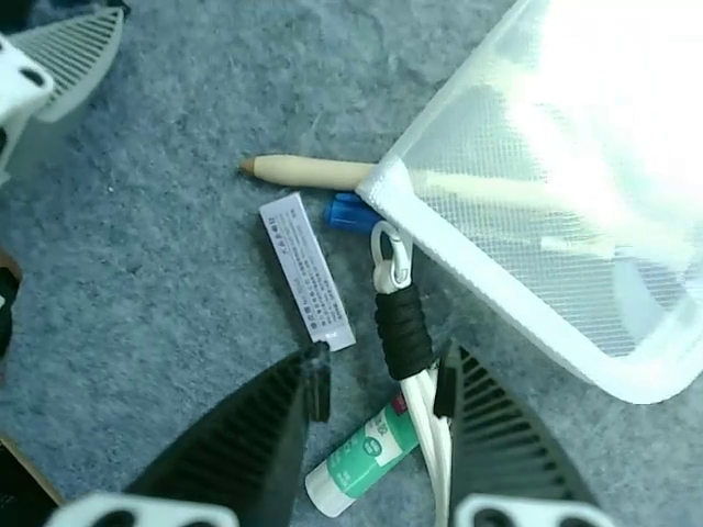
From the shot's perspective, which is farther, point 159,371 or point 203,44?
point 159,371

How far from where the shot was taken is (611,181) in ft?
0.63

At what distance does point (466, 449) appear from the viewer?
0.09 meters

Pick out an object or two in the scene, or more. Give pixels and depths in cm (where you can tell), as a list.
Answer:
- blue clip [349,212]: 18.1 cm
- green glue stick [363,455]: 19.1 cm
- white mesh pouch [549,187]
- white eraser [309,273]: 17.9 cm
- wooden pencil [313,169]: 17.9 cm

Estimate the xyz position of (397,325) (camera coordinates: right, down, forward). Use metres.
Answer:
(0.011, 0.021, 0.167)

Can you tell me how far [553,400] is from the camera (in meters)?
0.21

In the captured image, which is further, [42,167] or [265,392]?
[42,167]

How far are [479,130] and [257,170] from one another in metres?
0.08

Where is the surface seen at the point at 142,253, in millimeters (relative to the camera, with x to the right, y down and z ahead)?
(-85, -4, 190)

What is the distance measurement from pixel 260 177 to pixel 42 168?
81 millimetres

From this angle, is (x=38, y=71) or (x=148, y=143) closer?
(x=38, y=71)

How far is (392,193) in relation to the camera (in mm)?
159

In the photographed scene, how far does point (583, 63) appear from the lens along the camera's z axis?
0.602 feet

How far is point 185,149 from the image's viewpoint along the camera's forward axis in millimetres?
184

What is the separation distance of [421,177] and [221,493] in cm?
13.1

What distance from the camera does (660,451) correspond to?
21.3 cm

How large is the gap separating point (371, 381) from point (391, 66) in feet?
0.40

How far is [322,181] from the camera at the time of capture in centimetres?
18.0
